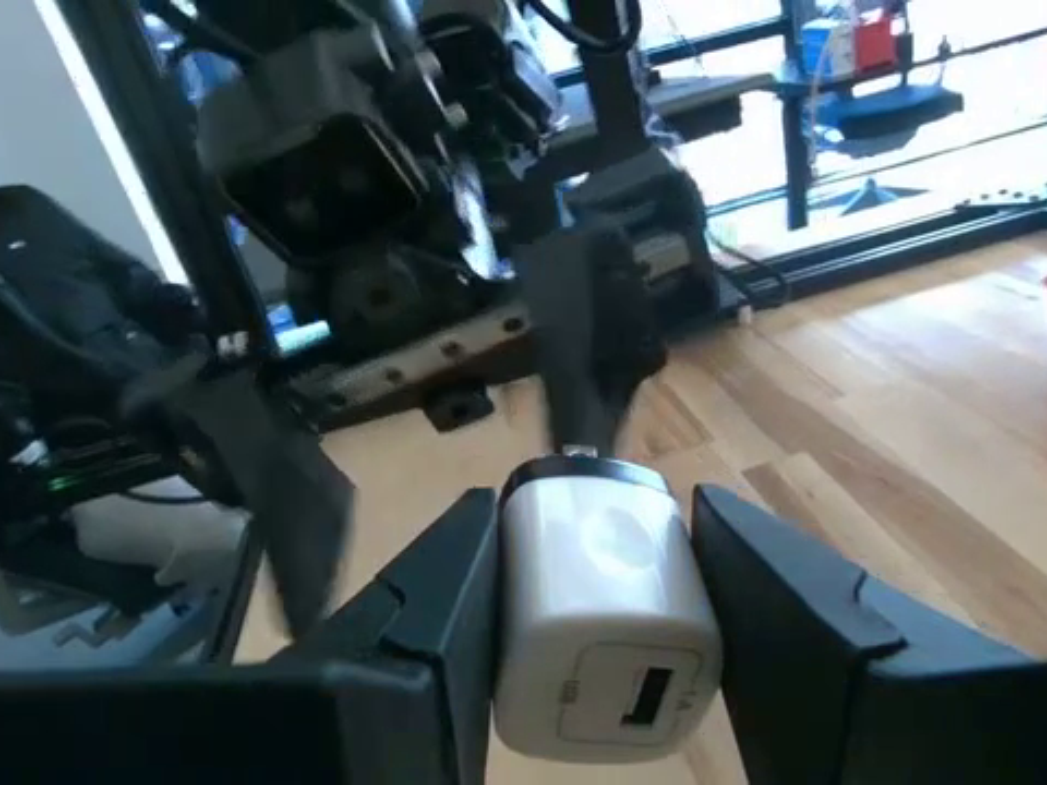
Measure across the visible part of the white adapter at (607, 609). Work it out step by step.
Real size ≈ 2.6 cm
Endpoints: (505, 607), (713, 613)
Size in the image = sqrt((713 - 505)^2 + (613 - 607)^2) = 208 px
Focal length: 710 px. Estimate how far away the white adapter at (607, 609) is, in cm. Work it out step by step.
Depth = focal length * real size / size in the image = 710 * 2.6 / 208 = 8.9 cm
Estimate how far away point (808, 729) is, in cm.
6.9
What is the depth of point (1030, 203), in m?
0.68
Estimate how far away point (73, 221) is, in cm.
130.1
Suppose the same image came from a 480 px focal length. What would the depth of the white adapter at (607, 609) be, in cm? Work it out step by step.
Depth = focal length * real size / size in the image = 480 * 2.6 / 208 = 6.0 cm
